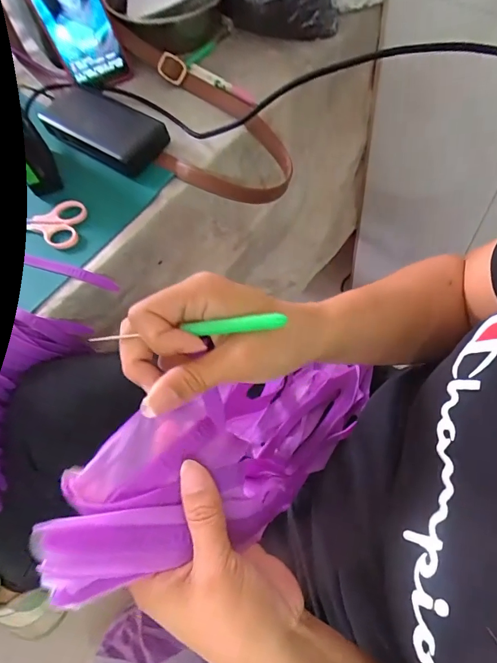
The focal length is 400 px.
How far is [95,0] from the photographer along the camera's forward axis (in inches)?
21.40

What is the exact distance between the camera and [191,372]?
0.775 feet

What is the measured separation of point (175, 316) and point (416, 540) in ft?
0.624

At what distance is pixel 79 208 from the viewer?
1.606ft

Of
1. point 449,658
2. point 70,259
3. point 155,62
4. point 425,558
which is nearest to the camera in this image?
point 449,658

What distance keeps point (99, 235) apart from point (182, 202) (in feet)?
0.321

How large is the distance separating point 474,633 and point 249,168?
51.3cm

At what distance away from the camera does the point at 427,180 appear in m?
0.670

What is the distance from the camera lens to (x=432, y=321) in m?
0.329

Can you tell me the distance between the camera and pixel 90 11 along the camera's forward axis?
1.794ft

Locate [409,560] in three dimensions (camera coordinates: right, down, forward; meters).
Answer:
(0.095, 0.135, 0.213)

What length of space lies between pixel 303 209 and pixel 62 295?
410mm

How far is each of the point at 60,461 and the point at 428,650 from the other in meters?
0.349

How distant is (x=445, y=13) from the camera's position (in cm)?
29.0

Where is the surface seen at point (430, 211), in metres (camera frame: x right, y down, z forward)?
(0.409, -0.261, 0.887)

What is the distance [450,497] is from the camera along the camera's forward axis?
20.8 centimetres

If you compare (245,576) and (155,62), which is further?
(155,62)

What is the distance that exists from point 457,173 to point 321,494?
21.99 inches

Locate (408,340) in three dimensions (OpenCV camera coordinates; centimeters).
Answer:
(13.9, 1.0, 33.2)

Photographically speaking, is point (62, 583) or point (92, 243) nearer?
point (62, 583)

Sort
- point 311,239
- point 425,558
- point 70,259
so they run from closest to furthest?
point 425,558, point 70,259, point 311,239

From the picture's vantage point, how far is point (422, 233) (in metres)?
0.938

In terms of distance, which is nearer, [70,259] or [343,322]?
[343,322]
